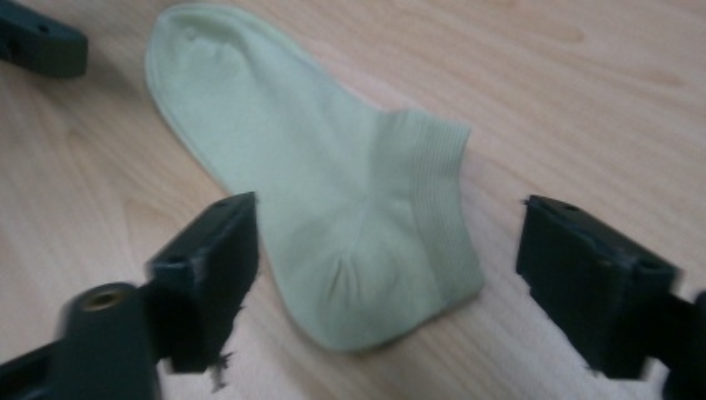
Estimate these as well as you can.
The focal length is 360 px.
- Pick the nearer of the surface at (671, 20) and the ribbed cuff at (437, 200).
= ribbed cuff at (437, 200)
